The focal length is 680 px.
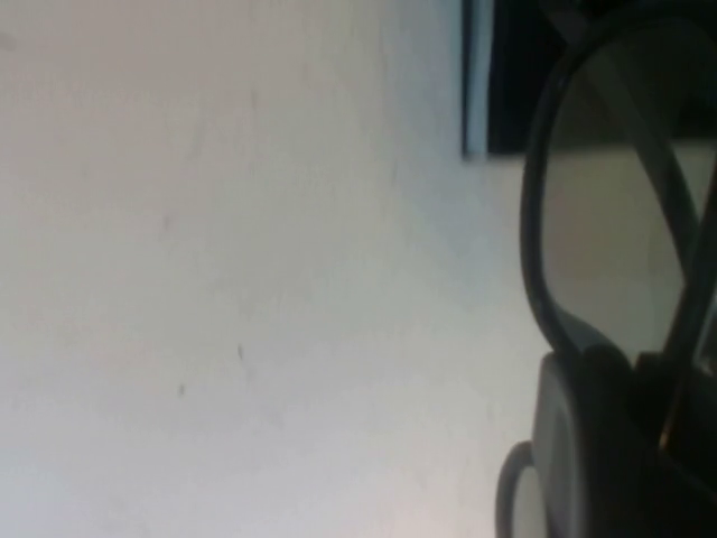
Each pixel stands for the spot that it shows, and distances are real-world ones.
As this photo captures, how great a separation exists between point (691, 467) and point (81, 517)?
0.220 m

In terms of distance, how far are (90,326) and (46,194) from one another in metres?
0.046

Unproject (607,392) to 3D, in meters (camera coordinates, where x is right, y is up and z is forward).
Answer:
(0.038, -0.016, 0.103)

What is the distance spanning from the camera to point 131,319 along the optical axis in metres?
0.231

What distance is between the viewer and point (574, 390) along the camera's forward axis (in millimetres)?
103

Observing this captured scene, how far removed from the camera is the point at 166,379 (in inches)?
9.28

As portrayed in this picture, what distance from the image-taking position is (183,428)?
0.243 meters

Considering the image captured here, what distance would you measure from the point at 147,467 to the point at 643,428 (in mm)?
187

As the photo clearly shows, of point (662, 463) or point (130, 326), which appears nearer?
point (662, 463)

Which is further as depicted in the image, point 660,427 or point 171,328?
point 171,328

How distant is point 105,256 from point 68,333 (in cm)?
3.1

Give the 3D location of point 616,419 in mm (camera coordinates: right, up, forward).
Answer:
(36, -19, 95)

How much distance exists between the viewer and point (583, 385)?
10.4 centimetres

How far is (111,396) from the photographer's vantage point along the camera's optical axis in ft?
0.778

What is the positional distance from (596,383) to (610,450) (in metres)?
0.019

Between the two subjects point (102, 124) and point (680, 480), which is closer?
point (680, 480)

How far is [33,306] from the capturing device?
9.16 inches

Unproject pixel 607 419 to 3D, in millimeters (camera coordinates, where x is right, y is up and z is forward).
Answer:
(35, -19, 94)

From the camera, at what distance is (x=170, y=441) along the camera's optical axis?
9.51 inches

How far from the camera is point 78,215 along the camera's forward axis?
22.3cm
